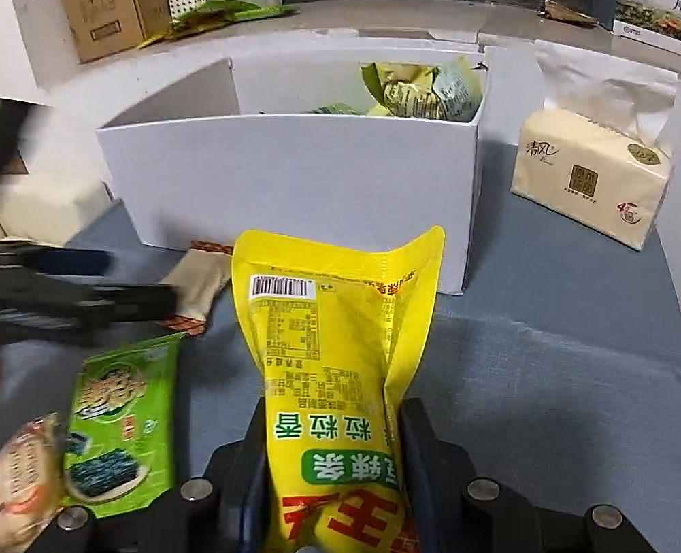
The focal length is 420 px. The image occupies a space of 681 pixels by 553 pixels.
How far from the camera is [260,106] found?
436mm

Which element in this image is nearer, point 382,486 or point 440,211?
point 382,486

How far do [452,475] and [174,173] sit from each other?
264 millimetres

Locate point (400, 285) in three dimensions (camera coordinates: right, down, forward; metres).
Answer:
(0.019, 0.003, 0.133)

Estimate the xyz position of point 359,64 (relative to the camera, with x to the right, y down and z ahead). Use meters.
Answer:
(0.019, -0.204, 0.367)

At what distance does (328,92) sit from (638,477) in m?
0.410

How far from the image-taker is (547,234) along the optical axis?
0.304m

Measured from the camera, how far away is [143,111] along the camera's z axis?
32.0 centimetres

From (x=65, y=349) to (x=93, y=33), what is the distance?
811 mm

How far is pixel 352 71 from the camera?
37.4cm

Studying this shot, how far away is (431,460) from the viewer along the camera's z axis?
0.083 meters

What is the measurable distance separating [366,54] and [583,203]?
23.7 cm

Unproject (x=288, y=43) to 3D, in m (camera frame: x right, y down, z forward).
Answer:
(-0.064, -0.294, 0.465)

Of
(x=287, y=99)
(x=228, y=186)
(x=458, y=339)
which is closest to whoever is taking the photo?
(x=458, y=339)

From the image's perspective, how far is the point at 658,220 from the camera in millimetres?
398

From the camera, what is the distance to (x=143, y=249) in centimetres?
34.1

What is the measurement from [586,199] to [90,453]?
387 mm

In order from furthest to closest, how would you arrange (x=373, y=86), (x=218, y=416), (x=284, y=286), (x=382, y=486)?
(x=373, y=86), (x=218, y=416), (x=284, y=286), (x=382, y=486)

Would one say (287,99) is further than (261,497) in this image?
Yes

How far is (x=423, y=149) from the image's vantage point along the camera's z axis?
204 millimetres

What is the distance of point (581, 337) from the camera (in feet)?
0.744

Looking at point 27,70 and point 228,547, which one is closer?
point 228,547

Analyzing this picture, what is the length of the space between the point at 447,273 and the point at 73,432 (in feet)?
0.803
